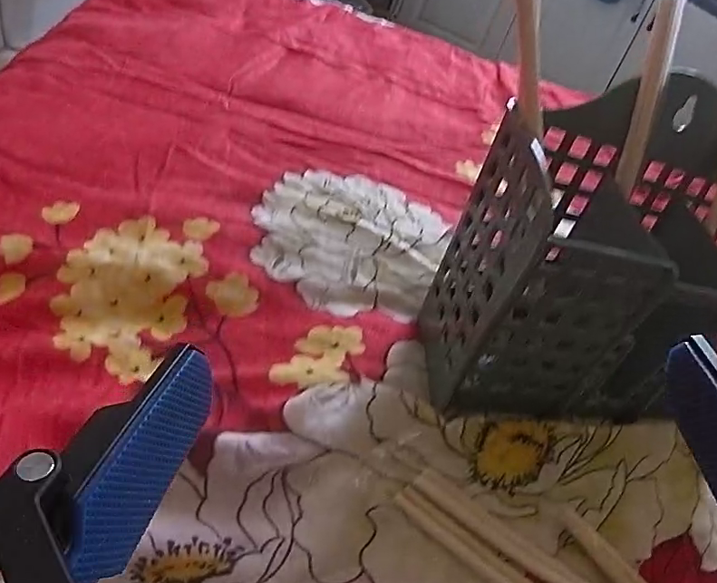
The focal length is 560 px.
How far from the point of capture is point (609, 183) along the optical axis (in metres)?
0.231

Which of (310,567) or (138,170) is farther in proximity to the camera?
(138,170)

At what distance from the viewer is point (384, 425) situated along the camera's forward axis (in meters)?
0.224

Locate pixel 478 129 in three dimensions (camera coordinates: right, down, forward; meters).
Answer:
(0.097, -0.132, 0.436)

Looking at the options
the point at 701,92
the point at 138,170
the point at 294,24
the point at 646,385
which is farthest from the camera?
the point at 294,24

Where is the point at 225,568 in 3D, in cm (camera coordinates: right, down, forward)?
(-4.7, 9.6, 17.2)

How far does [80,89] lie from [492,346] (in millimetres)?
298

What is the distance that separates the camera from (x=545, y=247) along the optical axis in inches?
7.04

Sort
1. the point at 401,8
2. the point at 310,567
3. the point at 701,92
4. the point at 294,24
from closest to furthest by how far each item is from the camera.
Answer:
1. the point at 310,567
2. the point at 701,92
3. the point at 294,24
4. the point at 401,8

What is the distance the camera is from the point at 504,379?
0.231m

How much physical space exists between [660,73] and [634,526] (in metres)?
0.204

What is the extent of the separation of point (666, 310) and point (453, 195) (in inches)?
7.07

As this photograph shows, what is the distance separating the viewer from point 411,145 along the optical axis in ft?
1.280

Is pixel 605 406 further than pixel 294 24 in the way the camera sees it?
No

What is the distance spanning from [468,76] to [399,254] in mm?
305

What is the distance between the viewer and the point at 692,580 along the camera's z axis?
0.205m

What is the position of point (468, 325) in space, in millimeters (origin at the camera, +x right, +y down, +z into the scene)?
(44, 14, 226)

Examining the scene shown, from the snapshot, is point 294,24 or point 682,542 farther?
point 294,24

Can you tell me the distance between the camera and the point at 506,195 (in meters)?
0.208

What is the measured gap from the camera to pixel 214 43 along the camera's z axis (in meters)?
0.410

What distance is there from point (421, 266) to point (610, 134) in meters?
0.123

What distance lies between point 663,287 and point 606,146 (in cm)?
7.7

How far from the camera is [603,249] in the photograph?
181 mm
